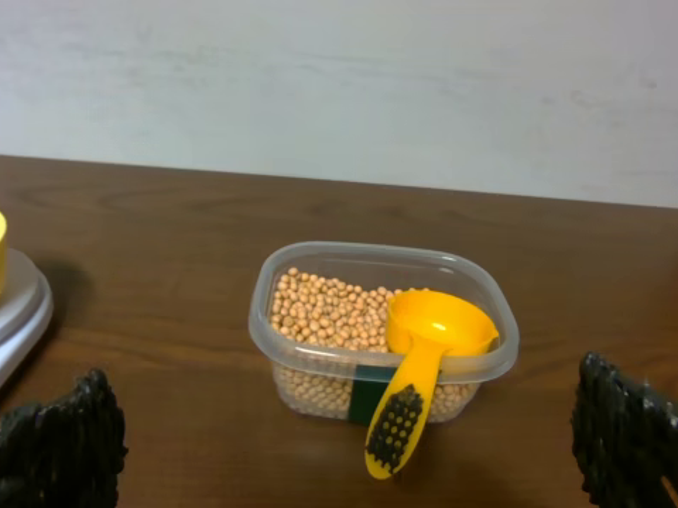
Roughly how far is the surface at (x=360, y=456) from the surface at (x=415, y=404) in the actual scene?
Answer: 8.9 cm
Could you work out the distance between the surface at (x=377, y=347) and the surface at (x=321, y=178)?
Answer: 38.0 cm
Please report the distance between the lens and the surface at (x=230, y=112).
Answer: 57.3 cm
